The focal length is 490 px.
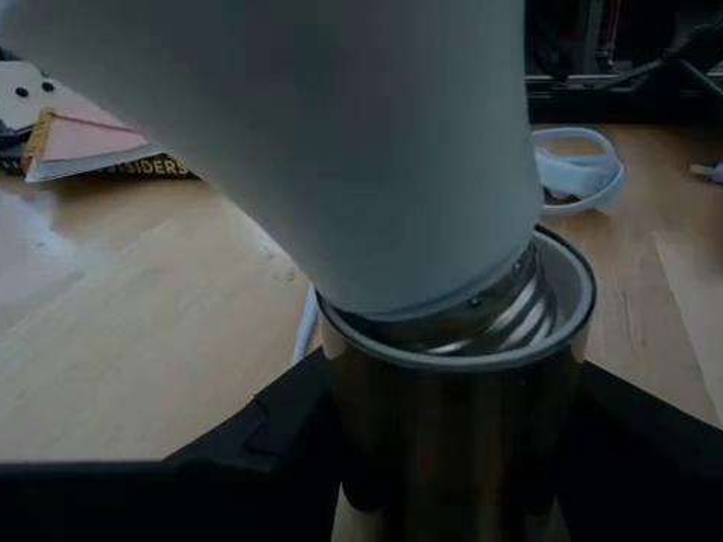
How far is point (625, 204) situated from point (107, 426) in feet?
0.81

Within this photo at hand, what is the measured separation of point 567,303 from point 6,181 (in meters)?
0.42

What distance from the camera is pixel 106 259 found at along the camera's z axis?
0.823 feet

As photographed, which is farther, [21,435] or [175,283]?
[175,283]

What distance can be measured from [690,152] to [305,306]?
258mm

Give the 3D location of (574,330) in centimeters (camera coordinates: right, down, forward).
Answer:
(2.9, 0.8, 6.5)

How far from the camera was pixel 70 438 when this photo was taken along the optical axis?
15.3 cm

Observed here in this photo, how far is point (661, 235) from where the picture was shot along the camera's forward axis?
0.698ft

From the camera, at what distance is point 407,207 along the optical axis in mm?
54

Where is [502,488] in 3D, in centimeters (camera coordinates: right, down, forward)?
(2.2, 3.4, 7.4)

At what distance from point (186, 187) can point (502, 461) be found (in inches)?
11.79

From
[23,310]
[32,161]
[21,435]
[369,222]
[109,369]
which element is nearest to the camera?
[369,222]

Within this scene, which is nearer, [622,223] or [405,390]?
[405,390]

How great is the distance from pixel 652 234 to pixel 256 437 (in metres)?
0.21

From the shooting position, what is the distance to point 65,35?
0.148ft

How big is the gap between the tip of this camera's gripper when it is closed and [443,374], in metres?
0.05

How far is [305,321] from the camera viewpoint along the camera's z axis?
18.9cm

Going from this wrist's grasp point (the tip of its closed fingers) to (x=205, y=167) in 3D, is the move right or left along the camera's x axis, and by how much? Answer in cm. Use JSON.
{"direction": "left", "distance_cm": 3.5}

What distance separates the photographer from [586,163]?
24.6 centimetres

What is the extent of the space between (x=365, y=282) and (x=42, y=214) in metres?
0.32

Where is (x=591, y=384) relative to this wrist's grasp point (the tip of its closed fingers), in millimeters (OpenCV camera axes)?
(20, -1, -31)

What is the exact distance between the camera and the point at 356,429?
7.7cm

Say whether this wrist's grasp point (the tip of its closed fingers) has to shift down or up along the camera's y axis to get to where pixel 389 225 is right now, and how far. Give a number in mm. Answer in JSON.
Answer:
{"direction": "up", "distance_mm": 25}

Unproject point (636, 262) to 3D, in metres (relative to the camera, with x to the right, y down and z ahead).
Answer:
(0.116, -0.003, 0.197)

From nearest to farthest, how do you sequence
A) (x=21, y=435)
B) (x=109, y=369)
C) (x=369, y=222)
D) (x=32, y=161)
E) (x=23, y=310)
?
(x=369, y=222) → (x=21, y=435) → (x=109, y=369) → (x=23, y=310) → (x=32, y=161)

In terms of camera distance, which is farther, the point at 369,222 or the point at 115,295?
the point at 115,295

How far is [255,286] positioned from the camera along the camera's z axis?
8.48 inches
